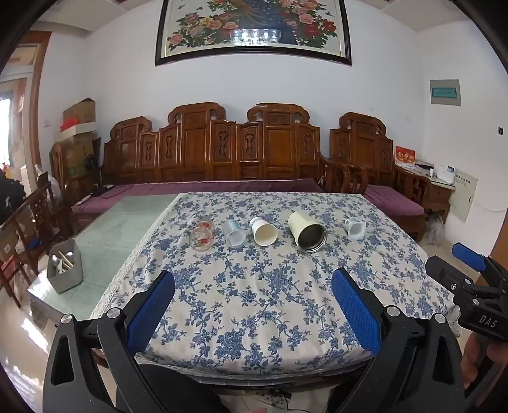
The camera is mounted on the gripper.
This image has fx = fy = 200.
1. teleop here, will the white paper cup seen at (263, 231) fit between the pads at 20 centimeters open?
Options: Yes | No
Yes
